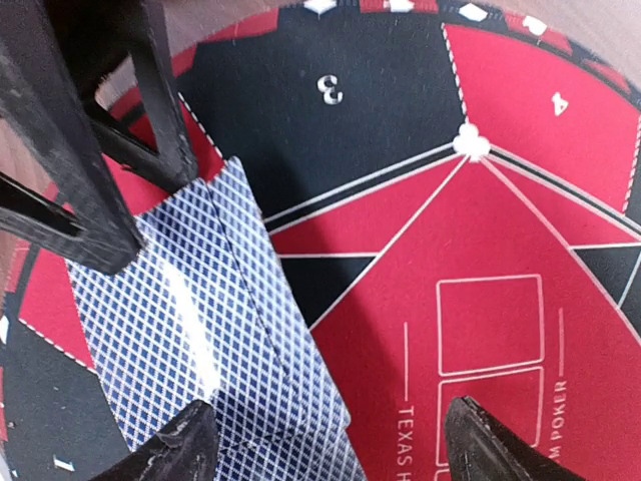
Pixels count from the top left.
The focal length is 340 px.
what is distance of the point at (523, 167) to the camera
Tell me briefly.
5.0 inches, roughly.
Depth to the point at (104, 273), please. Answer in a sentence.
That's 3.2 inches.
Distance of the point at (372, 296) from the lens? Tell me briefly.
Close to 4.7 inches.
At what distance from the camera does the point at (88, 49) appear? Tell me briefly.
Close to 3.7 inches.
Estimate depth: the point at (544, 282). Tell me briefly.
4.6 inches.
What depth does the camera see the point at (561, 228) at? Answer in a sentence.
It's 4.8 inches away.
